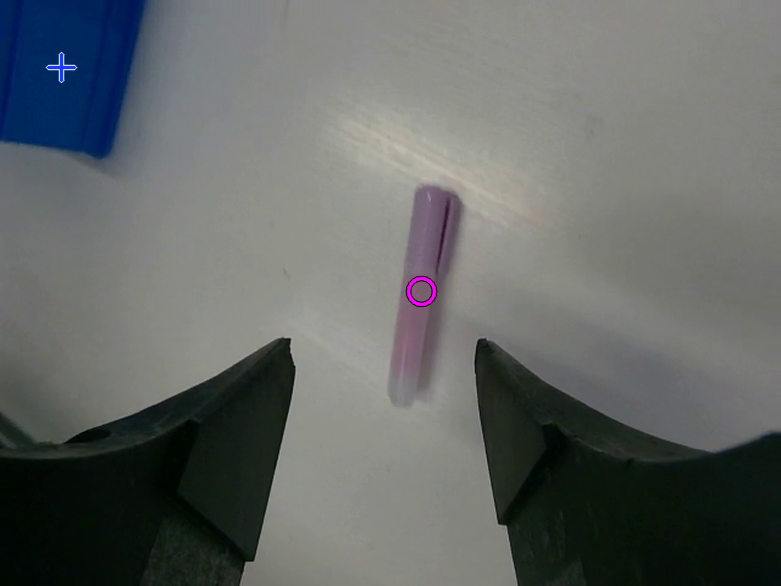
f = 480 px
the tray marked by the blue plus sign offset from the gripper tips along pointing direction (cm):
19
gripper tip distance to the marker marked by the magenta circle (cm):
10
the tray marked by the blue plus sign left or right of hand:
left
